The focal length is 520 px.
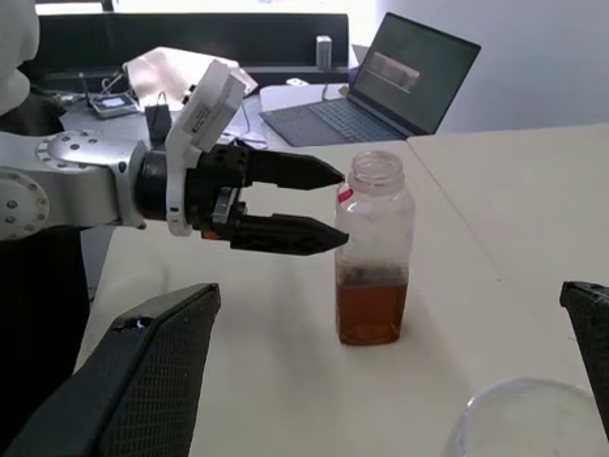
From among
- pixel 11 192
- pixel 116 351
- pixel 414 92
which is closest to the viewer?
pixel 116 351

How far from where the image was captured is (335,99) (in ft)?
3.933

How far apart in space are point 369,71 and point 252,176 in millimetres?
865

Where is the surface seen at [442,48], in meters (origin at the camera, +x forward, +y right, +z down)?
(0.999, 0.269, -0.349)

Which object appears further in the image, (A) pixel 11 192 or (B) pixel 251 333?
(B) pixel 251 333

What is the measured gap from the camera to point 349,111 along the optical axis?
114.6 centimetres

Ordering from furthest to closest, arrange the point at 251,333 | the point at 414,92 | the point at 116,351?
the point at 414,92
the point at 251,333
the point at 116,351

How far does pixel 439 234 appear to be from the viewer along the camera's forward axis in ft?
1.770

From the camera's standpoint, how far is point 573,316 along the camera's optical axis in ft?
0.317

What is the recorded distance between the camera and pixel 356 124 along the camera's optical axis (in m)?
1.087

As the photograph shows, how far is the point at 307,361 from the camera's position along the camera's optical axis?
402 mm

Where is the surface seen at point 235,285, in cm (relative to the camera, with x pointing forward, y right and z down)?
(47.6, -6.2, 5.2)

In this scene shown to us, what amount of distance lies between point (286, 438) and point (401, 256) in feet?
0.484

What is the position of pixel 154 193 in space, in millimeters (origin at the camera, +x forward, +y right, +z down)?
(340, -95, -22)

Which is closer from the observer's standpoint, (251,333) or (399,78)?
(251,333)

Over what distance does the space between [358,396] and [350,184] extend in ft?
0.506

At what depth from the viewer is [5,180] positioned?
0.306 m

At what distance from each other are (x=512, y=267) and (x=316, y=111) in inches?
29.26

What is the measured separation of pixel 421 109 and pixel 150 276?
70.6cm

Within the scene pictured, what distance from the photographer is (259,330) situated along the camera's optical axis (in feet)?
1.406

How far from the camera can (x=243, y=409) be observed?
366 millimetres
